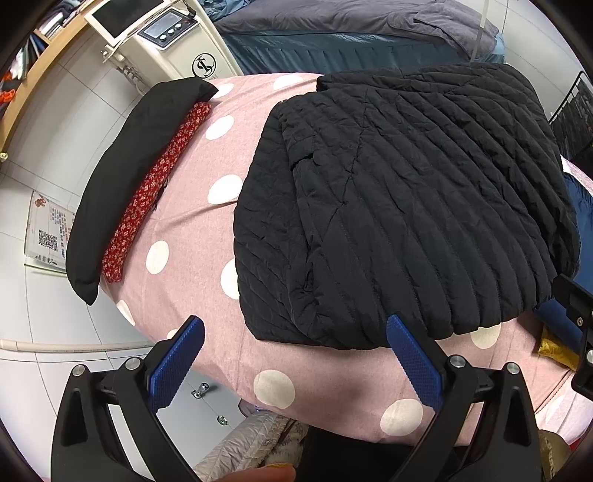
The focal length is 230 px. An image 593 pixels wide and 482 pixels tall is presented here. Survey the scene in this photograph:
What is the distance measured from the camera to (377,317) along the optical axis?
188 mm

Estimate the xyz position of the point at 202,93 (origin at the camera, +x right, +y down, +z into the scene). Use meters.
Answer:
(-0.243, -0.404, 0.448)

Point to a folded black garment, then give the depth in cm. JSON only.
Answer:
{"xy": [130, 174], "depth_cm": 40.6}

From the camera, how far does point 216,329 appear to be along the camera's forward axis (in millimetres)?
356

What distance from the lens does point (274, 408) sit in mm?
310

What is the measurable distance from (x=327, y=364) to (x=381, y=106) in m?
0.385

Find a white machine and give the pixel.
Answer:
[178,48]

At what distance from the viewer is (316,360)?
31.1cm

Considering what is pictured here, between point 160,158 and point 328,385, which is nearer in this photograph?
point 328,385

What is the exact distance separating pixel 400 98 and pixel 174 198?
484mm

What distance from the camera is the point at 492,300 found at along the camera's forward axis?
0.515ft

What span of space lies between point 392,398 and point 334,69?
1.291 meters

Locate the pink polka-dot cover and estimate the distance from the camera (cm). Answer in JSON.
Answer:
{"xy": [193, 223], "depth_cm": 41.6}

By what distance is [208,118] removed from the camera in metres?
0.500

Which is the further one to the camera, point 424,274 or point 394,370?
point 394,370

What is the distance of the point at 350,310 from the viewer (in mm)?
195

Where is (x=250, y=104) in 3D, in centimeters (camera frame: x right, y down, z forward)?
(-11.2, -35.1, 46.1)

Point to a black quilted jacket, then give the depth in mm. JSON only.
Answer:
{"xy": [400, 208], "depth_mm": 205}

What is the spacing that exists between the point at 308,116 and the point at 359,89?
96mm

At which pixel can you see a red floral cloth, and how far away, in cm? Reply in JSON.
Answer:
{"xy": [156, 185], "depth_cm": 45.9}

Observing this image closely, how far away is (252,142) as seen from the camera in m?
0.422

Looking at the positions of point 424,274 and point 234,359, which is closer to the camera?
point 424,274
